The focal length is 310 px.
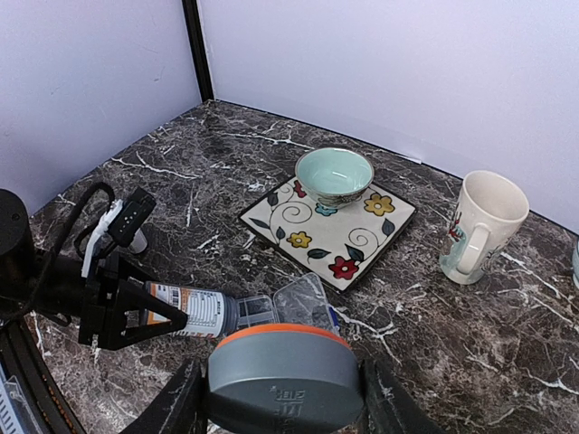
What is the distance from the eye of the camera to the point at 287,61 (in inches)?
26.36

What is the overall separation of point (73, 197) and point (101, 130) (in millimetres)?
203

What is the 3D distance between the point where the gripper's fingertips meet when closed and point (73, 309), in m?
0.236

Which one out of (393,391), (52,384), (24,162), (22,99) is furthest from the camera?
(24,162)

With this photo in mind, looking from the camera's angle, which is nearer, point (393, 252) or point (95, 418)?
point (95, 418)

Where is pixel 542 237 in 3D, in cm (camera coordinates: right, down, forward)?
(47.0, 3.5, 42.0)

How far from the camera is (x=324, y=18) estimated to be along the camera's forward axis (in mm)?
543

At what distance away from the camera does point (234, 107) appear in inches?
32.27

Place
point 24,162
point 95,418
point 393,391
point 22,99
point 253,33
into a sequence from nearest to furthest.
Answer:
point 393,391 → point 95,418 → point 22,99 → point 24,162 → point 253,33

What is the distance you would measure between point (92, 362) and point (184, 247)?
0.732 ft

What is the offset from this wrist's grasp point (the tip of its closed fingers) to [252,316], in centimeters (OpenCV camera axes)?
(-3.5, 7.0, 27.5)

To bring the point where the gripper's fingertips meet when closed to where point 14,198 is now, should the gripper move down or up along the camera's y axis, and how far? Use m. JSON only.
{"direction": "up", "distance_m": 0.067}

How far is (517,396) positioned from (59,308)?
50.6 cm

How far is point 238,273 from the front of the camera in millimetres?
427

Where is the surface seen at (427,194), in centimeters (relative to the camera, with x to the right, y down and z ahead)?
(26.2, -4.1, 51.4)

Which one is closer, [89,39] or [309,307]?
[309,307]

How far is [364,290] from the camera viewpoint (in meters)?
0.392

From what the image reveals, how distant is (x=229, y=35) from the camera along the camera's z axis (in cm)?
71.9

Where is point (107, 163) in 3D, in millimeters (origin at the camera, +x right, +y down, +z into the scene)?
(-427, -134, 671)

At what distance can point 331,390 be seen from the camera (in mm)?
76

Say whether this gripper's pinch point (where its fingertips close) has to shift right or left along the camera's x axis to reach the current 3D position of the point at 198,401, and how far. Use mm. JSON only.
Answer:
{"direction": "left", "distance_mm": 26}

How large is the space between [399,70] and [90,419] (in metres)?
0.742

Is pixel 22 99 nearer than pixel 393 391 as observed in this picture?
No

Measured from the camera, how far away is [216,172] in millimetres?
601

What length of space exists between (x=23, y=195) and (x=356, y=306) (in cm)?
75.1

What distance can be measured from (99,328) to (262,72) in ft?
2.296

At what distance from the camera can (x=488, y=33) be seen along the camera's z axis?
14.58 inches
